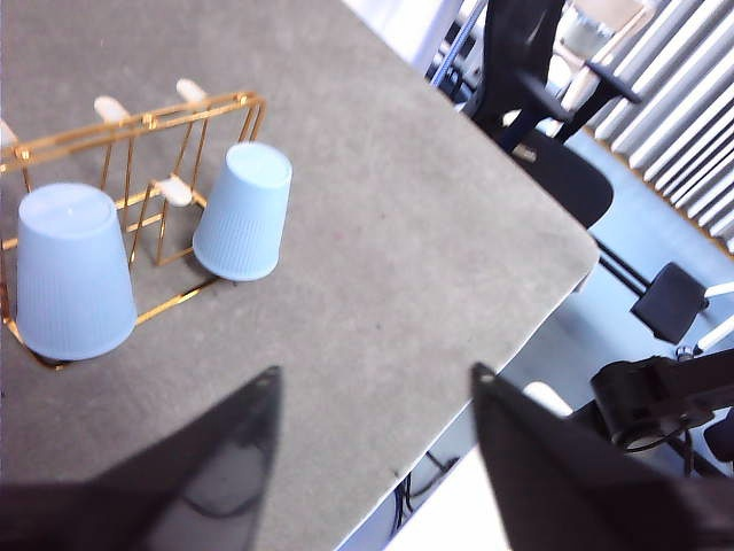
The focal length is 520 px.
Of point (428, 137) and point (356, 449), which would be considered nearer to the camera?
point (356, 449)

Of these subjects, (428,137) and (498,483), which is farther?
(428,137)

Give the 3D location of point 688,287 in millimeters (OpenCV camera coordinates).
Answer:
(1108, 40, 1854)

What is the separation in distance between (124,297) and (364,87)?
631mm

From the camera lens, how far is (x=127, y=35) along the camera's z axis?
706 mm

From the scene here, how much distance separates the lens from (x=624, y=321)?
89.47 inches

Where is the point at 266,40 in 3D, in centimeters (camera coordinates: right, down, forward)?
(-17.7, -38.3, 85.0)

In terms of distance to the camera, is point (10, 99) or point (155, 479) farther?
point (10, 99)

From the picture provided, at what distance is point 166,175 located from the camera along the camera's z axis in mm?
592

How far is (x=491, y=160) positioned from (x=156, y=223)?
0.61 m

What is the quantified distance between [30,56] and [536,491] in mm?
733

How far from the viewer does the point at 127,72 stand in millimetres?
662

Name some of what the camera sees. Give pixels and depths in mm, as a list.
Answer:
- black office chair (539, 103): 1447 mm

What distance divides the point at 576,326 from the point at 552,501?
217.2cm

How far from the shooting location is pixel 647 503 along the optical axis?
62mm

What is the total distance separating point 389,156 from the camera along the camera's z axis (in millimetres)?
809

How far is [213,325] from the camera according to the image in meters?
0.51

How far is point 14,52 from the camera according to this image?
60.0cm
